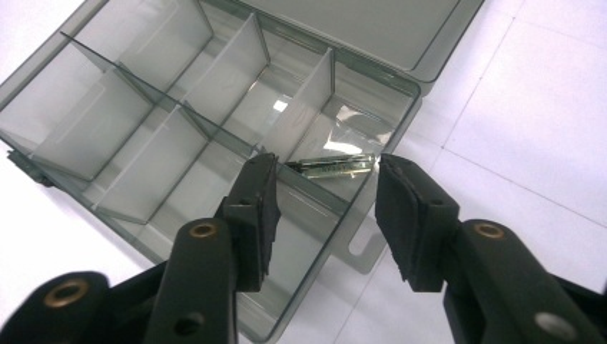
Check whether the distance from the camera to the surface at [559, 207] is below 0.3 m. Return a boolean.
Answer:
True
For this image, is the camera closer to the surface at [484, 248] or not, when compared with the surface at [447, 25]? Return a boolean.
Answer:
True
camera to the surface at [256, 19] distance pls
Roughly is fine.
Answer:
0.17 m
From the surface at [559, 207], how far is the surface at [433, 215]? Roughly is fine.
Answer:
0.14 m
